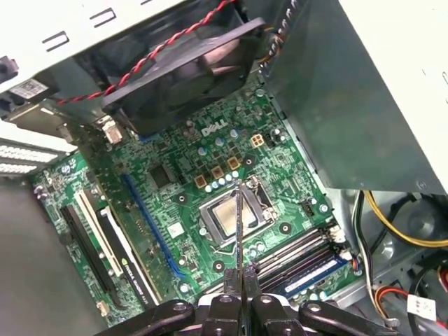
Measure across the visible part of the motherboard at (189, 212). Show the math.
Actual span ≈ 25.0 cm
Opposite edges: (64, 243), (316, 182)
Span in the image = √((316 − 64)² + (243 − 182)²) = 259 px
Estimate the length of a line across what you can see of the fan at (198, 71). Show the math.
Actual span ≈ 9.5 cm
Opposite edges: (116, 118), (260, 37)
Span in the image = √((260 − 116)² + (118 − 37)²) = 165 px
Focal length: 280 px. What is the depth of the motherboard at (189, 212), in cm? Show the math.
Distance = focal length × actual span ÷ span in the image = 280 × 25.0 ÷ 259 = 27.0 cm
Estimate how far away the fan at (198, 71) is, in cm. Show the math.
Distance = focal length × actual span ÷ span in the image = 280 × 9.5 ÷ 165 = 16.1 cm
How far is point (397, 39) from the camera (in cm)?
13.9
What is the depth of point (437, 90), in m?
0.139
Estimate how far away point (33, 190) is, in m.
0.265
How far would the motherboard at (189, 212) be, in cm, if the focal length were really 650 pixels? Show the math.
Distance = focal length × actual span ÷ span in the image = 650 × 25.0 ÷ 259 = 62.7 cm
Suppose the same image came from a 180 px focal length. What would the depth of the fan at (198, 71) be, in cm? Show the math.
Distance = focal length × actual span ÷ span in the image = 180 × 9.5 ÷ 165 = 10.4 cm
